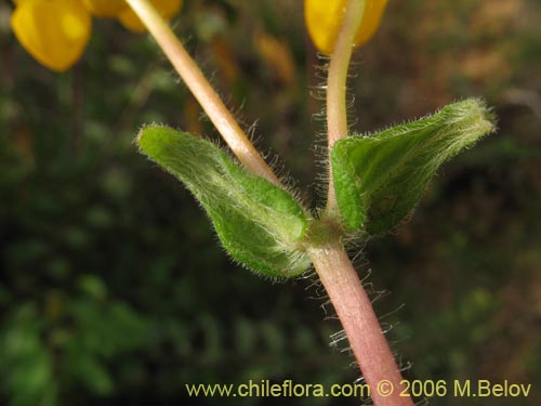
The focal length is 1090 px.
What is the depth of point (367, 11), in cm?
10.0
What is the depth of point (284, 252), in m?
0.094
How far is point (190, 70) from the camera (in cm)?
9.9
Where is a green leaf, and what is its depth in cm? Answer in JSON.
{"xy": [235, 203], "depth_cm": 9.3}
